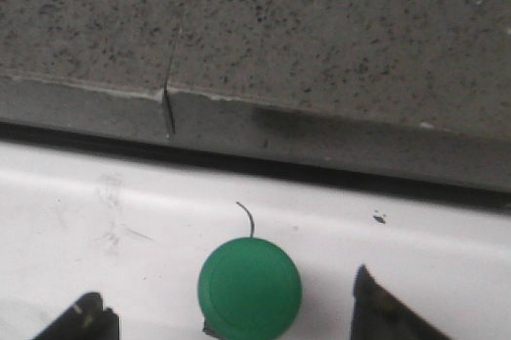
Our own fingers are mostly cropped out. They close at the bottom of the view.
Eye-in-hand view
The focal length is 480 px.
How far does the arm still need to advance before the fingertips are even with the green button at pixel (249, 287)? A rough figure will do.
6 cm
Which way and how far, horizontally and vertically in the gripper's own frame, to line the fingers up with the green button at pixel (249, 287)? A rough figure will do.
right: 1 cm, down: 3 cm
